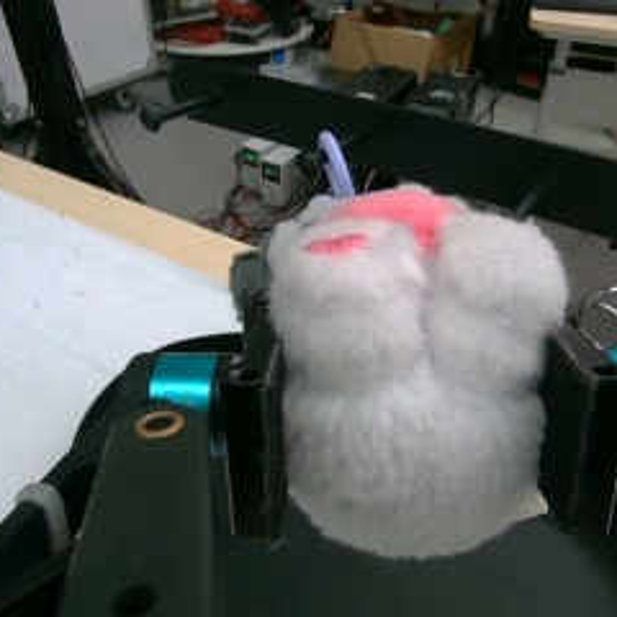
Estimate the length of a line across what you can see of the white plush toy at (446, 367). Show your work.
Real span ~ 4.0 cm
Endpoints: (286, 385), (544, 357)
Span in the image = sqrt((544 - 286)**2 + (385 - 357)**2) = 260 px
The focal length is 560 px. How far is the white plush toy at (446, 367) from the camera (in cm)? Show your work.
Depth = focal length * real span / span in the image = 560 * 4.0 / 260 = 8.6 cm
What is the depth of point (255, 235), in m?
1.627
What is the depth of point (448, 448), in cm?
8.1
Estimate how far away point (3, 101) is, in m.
1.867
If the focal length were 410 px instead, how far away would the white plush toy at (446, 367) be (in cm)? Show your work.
Depth = focal length * real span / span in the image = 410 * 4.0 / 260 = 6.3 cm
